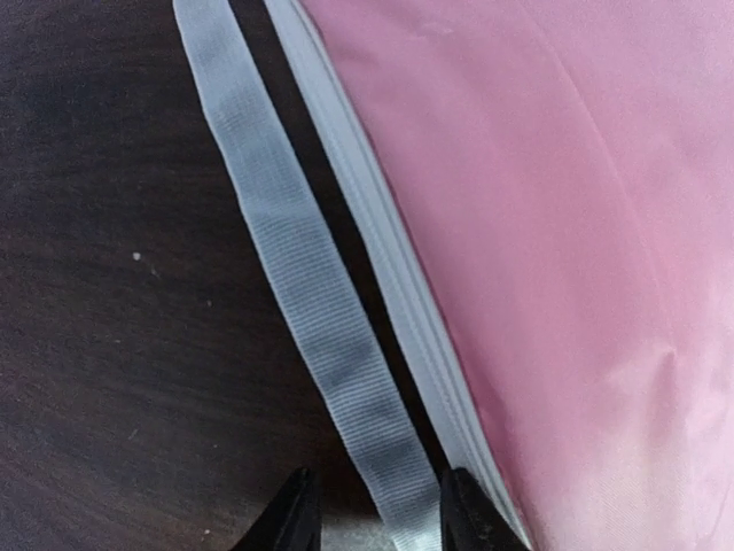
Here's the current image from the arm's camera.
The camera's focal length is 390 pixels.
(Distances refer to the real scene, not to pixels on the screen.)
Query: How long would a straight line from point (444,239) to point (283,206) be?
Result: 4.2 centimeters
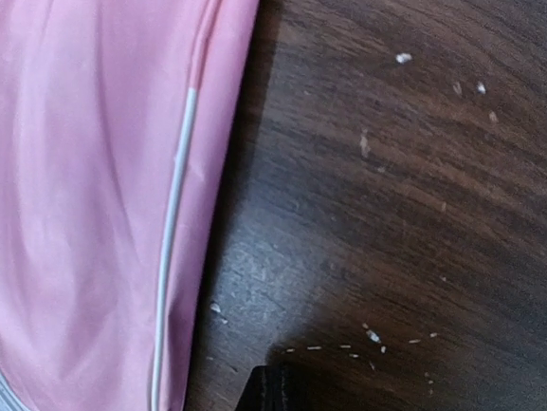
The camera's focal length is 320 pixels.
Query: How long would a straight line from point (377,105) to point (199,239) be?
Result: 6.2 centimeters
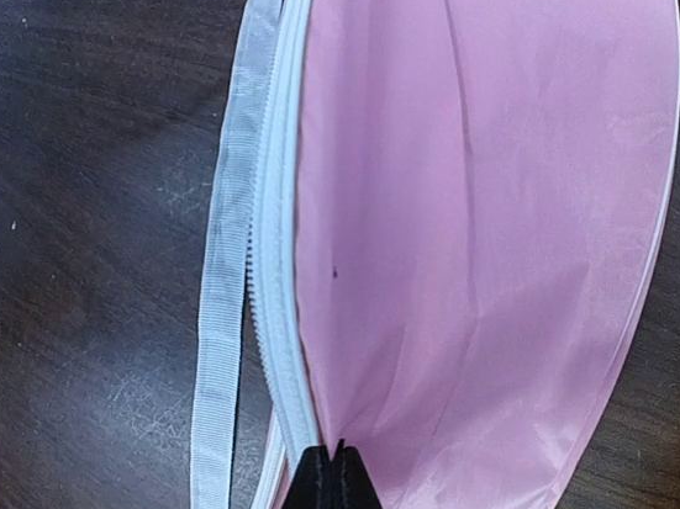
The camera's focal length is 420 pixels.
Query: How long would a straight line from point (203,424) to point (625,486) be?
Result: 20.4 centimeters
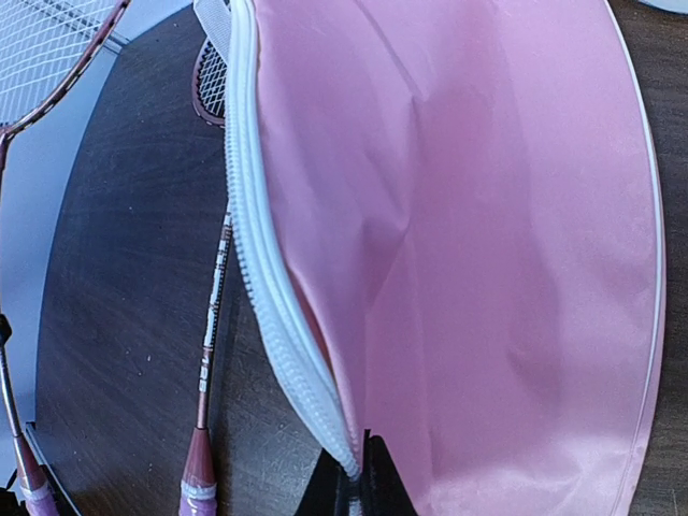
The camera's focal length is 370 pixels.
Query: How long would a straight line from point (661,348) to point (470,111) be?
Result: 13.9 centimeters
